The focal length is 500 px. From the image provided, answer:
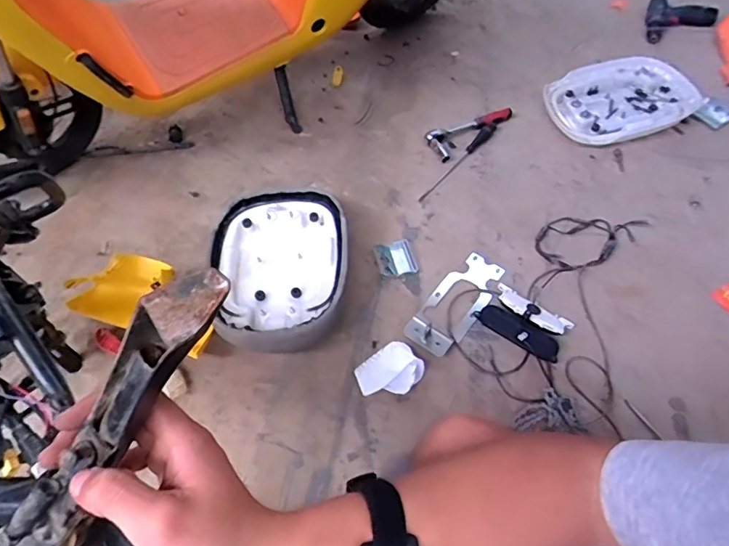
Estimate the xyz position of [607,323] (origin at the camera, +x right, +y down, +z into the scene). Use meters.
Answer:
(0.472, 0.098, 0.957)

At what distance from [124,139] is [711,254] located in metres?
1.467

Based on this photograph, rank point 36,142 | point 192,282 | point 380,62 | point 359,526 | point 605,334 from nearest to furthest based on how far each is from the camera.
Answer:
point 192,282, point 359,526, point 605,334, point 36,142, point 380,62

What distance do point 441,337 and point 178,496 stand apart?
0.726 meters

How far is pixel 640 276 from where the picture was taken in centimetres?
103.6

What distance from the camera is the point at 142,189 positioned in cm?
124.3

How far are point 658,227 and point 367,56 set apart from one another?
967 mm

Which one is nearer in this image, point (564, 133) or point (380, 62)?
point (564, 133)

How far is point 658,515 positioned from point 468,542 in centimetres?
11.1

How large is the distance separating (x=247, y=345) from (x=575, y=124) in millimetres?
1054

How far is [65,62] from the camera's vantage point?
2.827 feet

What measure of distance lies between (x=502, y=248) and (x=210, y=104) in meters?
0.903

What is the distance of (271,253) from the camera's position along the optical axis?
1.012 meters

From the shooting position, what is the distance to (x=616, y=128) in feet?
4.329

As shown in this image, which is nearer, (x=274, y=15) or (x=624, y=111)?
(x=274, y=15)

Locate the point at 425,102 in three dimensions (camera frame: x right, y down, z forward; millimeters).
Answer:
(175, -494, 1427)

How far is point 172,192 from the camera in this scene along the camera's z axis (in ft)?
4.001

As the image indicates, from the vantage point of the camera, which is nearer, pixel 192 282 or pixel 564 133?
pixel 192 282

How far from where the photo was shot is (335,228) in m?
1.013

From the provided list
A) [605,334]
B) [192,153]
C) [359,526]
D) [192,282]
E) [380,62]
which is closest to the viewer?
[192,282]

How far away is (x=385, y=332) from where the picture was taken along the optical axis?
975 mm

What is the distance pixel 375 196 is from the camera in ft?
3.824

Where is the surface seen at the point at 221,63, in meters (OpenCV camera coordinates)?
(-0.340, -0.498, 1.182)
